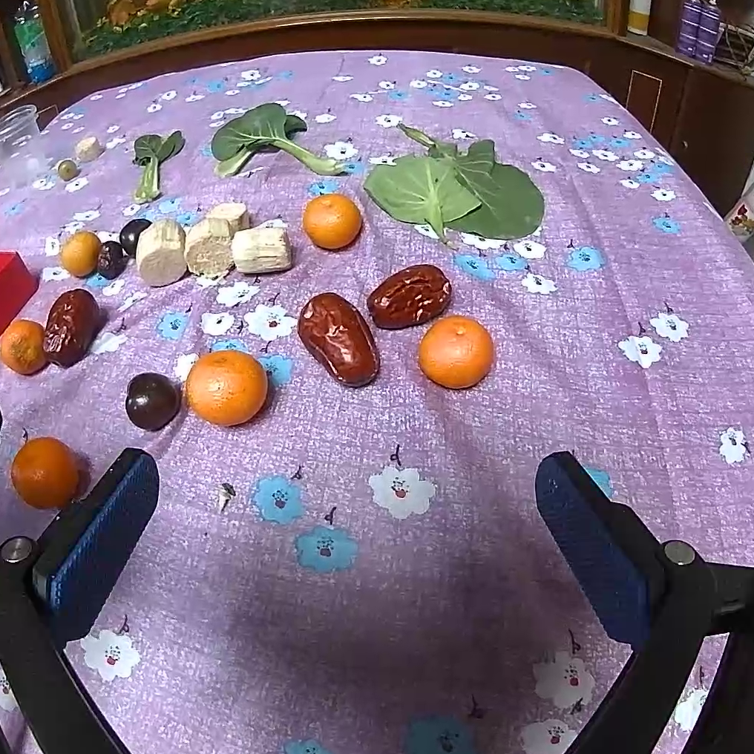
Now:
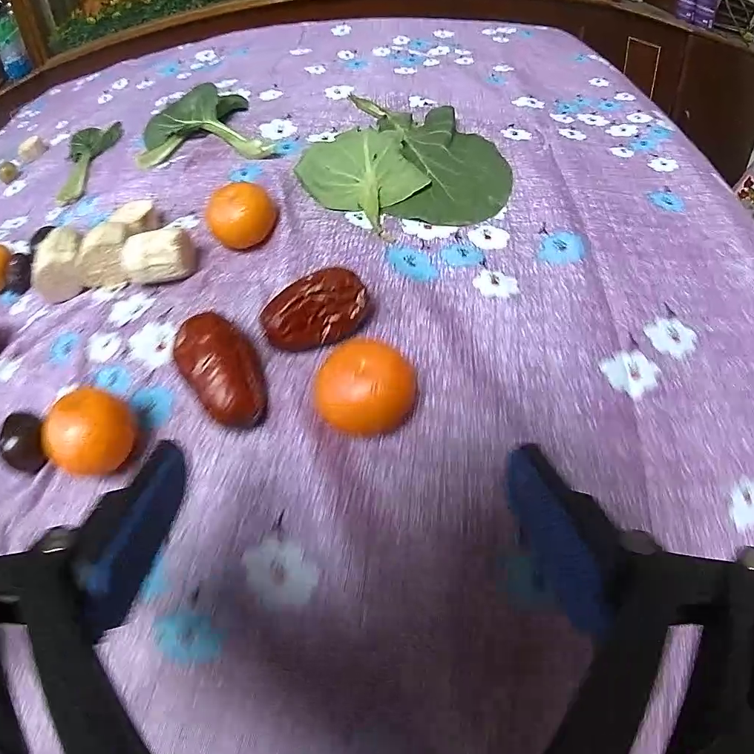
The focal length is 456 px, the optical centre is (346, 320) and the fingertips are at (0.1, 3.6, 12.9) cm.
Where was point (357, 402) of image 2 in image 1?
[458, 360]
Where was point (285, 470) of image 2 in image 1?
[398, 414]
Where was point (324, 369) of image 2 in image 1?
[426, 338]
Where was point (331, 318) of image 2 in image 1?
[424, 302]
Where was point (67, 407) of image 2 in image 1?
[213, 364]
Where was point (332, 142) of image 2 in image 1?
[393, 165]
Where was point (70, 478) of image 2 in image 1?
[199, 429]
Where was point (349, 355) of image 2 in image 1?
[448, 327]
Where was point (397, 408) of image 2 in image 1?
[484, 364]
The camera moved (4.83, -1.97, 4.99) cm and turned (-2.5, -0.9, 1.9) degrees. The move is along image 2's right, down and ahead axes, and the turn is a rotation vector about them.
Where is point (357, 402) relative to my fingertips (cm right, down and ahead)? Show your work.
In image 1: (458, 360)
Lens distortion: small
Without the rotation = (458, 360) rotated by (2.5, 0.9, -1.9) degrees = (466, 336)
Shift in x = 466 - 357 = 109 px
Pixels from centre = 466 - 346 = 120 px
Depth = (focal length × move right - pixels from centre × move ahead) / shift = (456 × 4.83 - 120 × 4.99) / 109 = (2202.48 - 598.8) / 109 = 1603.68 / 109 = 14.7 cm
Right of the camera = (x - centre x) × depth / focal length = (357 - 346) × 14.7 / 456 = 0.4 cm
Down from the camera = (y - centre y) × depth / focal length = (402 - 320) × 14.7 / 456 = 2.6 cm
From the fingertips = (right, down, depth) - fingertips = (0.4, 2.6, 14.7) - (0.1, 3.6, 12.9) = (0.3, -1.0, 1.8) cm
Would the fingertips close on that exact spot? no
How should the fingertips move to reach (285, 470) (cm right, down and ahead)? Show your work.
In image 1: (398, 414)
Lens distortion: small
Without the rotation = (398, 414) rotated by (2.5, 0.9, -1.9) degrees = (408, 392)
Shift in x = 408 - 285 = 123 px
Pixels from centre = 408 - 346 = 62 px
Depth = (focal length × move right - pixels from centre × move ahead) / shift = (456 × 4.83 - 62 × 4.99) / 123 = (2202.48 - 309.38) / 123 = 1893.1 / 123 = 15.4 cm
Right of the camera ≈ -2.2 cm
Down from the camera ≈ 5.3 cm
From the fingertips = (right, down, depth) - fingertips = (-2.2, 5.3, 15.4) - (0.1, 3.6, 12.9) = (-2.3, 1.7, 2.5) cm
Would the fingertips close on that exact spot? no
